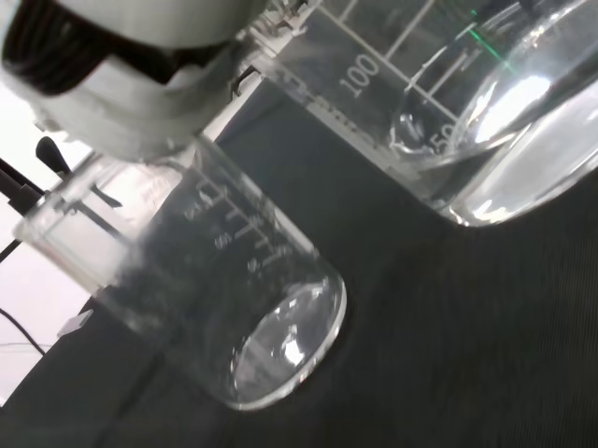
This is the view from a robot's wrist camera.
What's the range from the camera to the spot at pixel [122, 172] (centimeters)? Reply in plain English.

Along the camera's viewing axis, the spot at pixel [122, 172] is 16.7cm out.

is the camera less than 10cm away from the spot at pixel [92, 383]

No

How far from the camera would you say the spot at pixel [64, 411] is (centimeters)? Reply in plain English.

From where the picture was taken, the spot at pixel [64, 411] is about 32.9cm away.

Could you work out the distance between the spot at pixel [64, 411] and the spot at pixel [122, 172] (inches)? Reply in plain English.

Taking depth into account, the spot at pixel [64, 411] and the spot at pixel [122, 172] are 8.6in apart.

